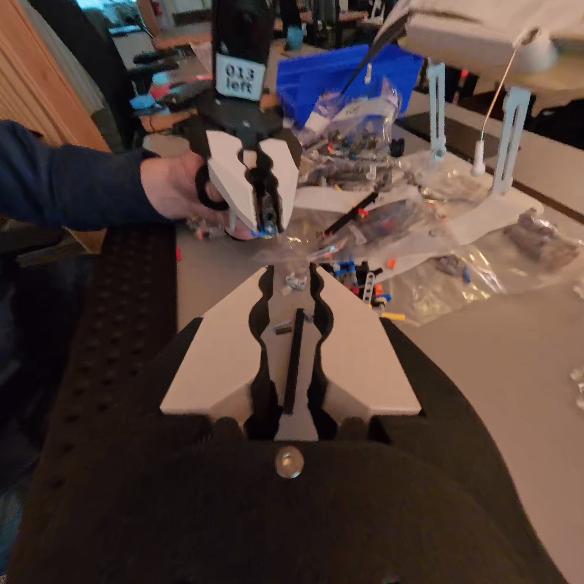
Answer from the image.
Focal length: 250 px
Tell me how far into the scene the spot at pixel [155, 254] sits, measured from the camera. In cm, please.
Looks like 32.1 centimeters.
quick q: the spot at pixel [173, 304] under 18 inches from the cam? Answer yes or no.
Yes.
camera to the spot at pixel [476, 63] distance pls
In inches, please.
About 9.3 inches.
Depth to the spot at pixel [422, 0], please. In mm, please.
It's about 289 millimeters away.
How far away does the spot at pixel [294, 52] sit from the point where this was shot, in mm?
It's roughly 1125 millimeters from the lens.
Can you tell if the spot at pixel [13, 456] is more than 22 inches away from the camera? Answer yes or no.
No.
